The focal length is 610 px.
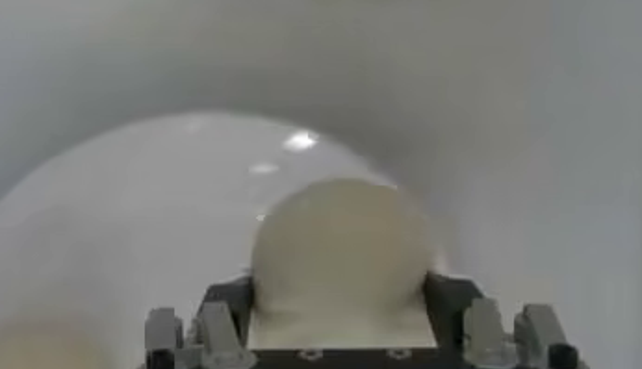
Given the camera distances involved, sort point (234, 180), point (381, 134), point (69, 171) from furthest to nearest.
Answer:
point (381, 134), point (234, 180), point (69, 171)

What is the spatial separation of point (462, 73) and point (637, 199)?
0.166 metres

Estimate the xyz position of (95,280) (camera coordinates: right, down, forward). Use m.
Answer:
(-0.121, 0.051, 0.328)

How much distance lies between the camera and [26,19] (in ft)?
1.047

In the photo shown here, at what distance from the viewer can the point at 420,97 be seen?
0.390 m

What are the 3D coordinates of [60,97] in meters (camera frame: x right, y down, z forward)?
(-0.141, -0.047, 0.326)

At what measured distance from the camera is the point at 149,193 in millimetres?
331

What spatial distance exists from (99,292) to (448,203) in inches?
8.57

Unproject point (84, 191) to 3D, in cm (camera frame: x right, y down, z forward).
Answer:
(-12.3, 0.4, 31.5)

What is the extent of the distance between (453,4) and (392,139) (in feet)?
0.325

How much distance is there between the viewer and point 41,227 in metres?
0.312

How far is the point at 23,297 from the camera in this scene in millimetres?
315

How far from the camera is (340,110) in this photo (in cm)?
37.4

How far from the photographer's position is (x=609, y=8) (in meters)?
0.431

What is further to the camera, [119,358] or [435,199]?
[435,199]

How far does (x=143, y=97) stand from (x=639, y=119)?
13.61 inches

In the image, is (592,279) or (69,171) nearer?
(69,171)

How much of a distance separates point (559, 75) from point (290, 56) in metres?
0.192

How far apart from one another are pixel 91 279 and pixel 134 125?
0.087 metres

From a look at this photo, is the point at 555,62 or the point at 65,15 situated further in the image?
the point at 555,62

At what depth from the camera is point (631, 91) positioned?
0.439 m

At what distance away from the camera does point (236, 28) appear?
353mm

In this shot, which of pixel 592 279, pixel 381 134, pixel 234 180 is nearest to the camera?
pixel 234 180
